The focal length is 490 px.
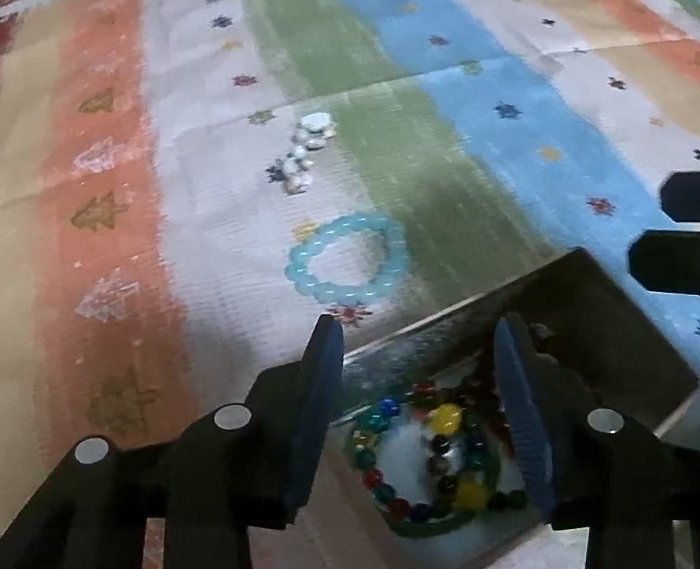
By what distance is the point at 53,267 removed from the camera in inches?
10.86

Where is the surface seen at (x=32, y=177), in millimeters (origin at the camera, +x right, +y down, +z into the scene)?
(-257, -72, 319)

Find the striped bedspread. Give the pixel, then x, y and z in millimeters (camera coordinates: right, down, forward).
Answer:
(489, 86), at (119, -171, 381)

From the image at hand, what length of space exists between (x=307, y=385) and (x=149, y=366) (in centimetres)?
17.9

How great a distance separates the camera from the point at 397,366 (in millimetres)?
206

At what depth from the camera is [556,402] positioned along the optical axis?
0.085 m

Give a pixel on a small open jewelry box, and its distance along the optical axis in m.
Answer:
(607, 322), 0.204 m

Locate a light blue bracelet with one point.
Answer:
[348, 259]

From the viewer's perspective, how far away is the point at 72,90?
1.232ft

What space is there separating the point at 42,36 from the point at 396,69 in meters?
0.425

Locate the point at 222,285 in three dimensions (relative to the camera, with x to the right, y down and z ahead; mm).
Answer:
(-73, 2, 273)

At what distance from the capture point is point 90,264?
278 millimetres

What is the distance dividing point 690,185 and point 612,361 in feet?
0.344

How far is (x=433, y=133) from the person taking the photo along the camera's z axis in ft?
1.142

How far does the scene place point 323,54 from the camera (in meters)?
0.403

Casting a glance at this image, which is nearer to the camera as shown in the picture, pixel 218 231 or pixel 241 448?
pixel 241 448

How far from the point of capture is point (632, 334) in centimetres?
19.2

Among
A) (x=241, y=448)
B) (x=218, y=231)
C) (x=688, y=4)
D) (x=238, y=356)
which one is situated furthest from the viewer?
(x=688, y=4)

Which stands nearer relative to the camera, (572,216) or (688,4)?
(572,216)

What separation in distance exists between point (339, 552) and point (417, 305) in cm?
14.0
